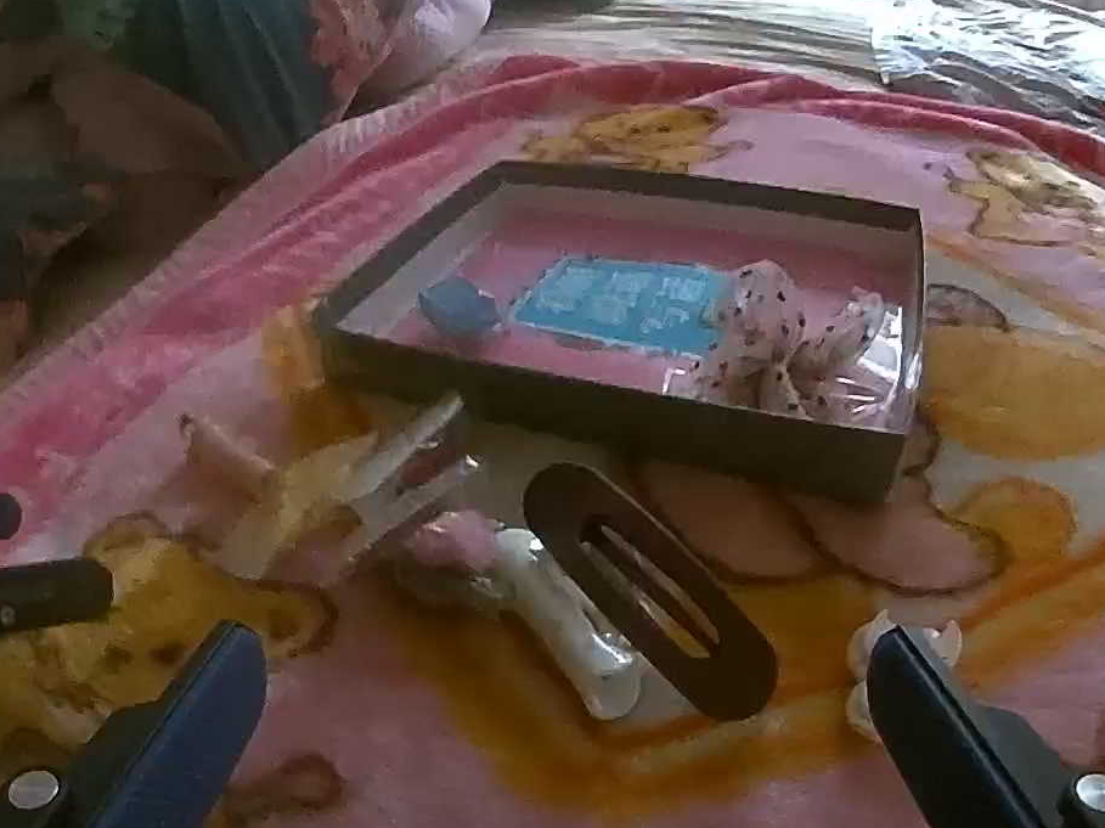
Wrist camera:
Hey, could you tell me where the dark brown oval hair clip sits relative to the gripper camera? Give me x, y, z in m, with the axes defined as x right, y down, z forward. (0.025, 0.049, 0.233)
